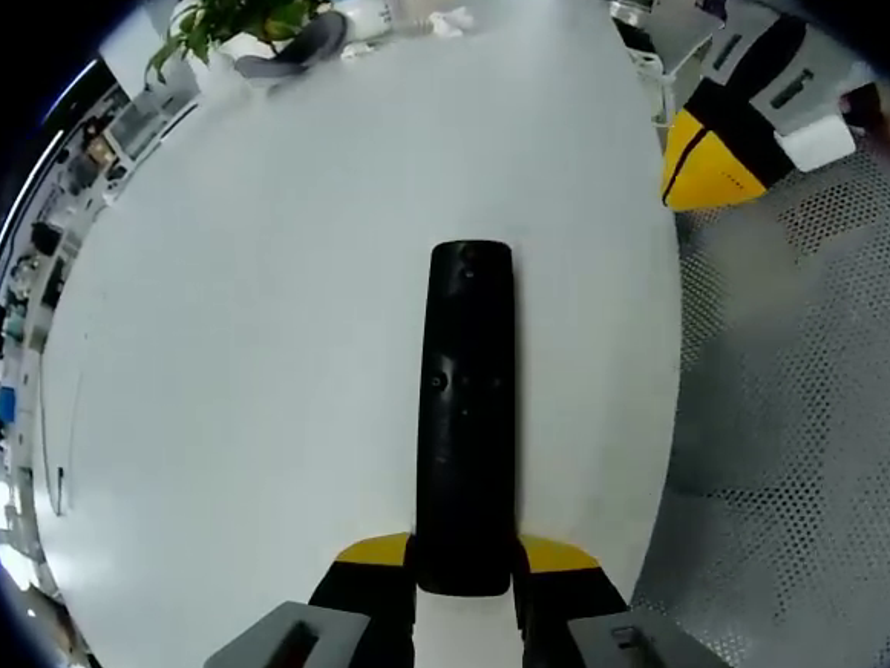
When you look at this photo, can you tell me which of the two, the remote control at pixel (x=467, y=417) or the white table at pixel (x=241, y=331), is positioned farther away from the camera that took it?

My answer is the white table.

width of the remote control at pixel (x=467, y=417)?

1.3 in

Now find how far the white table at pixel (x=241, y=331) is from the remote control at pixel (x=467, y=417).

It's about 5.6 in.

